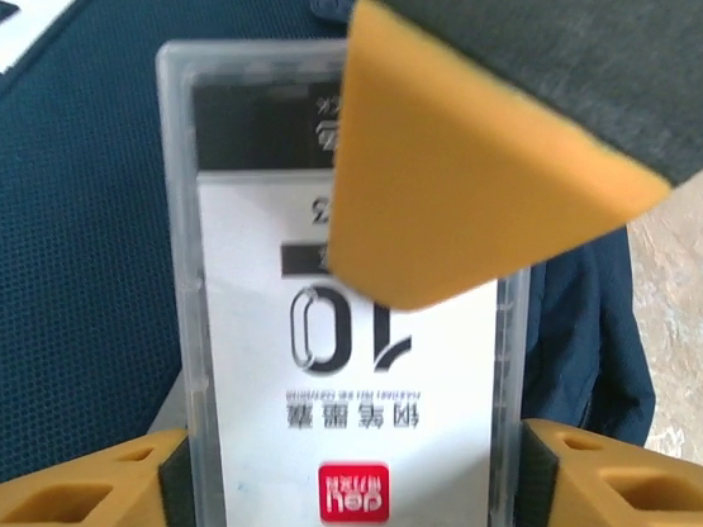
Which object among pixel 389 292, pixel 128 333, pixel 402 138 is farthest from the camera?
pixel 128 333

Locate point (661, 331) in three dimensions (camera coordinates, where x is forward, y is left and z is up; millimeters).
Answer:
(230, -146, -32)

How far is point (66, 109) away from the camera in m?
0.169

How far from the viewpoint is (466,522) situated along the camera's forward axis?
83 mm

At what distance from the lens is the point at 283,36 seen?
0.646 feet

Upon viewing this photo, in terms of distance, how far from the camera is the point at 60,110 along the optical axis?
16.8 cm

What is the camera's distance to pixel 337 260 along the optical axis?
0.231 feet

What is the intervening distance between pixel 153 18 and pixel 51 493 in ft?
0.602

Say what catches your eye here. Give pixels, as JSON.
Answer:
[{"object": "clear case", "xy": [253, 384]}]

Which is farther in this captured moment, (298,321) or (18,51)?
(18,51)

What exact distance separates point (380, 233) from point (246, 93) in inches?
1.17

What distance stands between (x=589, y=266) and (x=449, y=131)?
14.4 centimetres

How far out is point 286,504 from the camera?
0.082 meters

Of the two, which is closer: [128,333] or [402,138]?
[402,138]

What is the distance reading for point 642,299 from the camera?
236mm

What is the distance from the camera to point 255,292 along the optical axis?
7.6 centimetres

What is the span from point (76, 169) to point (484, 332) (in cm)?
14.5

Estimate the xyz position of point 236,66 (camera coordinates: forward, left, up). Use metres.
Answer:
(0.070, 0.016, 0.028)
